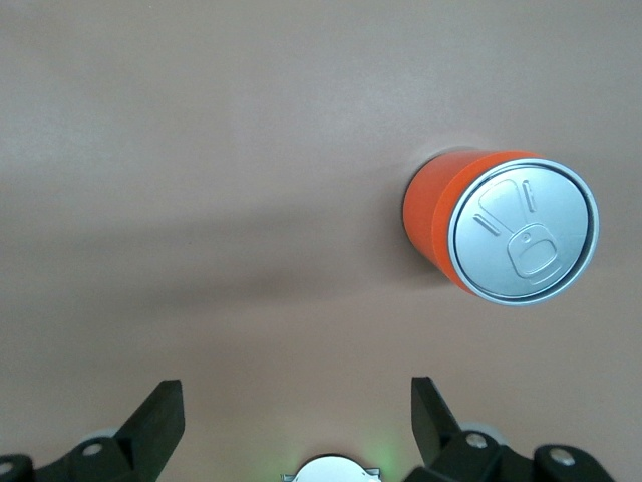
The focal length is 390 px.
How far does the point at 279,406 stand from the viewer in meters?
0.708

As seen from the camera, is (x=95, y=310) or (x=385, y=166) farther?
(x=95, y=310)

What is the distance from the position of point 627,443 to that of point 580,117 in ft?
1.983

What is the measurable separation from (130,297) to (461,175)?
0.562 meters

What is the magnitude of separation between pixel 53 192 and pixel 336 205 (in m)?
0.457

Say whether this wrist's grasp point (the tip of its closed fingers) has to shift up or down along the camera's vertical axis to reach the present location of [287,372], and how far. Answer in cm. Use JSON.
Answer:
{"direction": "down", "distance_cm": 17.1}

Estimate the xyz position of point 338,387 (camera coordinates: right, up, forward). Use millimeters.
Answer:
(27, -260, 698)

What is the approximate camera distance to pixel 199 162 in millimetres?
608

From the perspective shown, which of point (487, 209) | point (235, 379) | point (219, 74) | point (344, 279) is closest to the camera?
point (487, 209)

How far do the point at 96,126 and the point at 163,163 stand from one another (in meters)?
0.114

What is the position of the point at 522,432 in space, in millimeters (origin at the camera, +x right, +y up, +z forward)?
(370, -353, 716)

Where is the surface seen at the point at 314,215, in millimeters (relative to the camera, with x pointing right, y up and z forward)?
(-15, 44, 627)

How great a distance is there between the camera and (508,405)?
2.307 ft

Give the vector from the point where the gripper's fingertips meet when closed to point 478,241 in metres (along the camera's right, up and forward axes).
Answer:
(0.181, 0.061, 0.260)

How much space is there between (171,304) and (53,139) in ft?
1.047

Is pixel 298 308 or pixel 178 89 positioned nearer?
pixel 178 89

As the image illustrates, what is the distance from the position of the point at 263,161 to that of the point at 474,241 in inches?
13.49

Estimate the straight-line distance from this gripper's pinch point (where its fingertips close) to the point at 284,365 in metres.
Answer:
0.551

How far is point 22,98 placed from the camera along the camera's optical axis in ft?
1.928

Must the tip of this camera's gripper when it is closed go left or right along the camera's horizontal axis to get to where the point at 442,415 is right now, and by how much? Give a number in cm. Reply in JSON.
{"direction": "right", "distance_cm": 4.7}

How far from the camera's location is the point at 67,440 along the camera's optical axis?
72.8 cm

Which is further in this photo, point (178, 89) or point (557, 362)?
point (557, 362)

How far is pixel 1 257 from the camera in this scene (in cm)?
64.4

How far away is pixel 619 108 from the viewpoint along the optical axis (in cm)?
58.6

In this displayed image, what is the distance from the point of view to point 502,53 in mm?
570

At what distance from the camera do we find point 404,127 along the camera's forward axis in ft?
1.951

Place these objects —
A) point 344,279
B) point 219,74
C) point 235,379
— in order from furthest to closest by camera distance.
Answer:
point 235,379
point 344,279
point 219,74
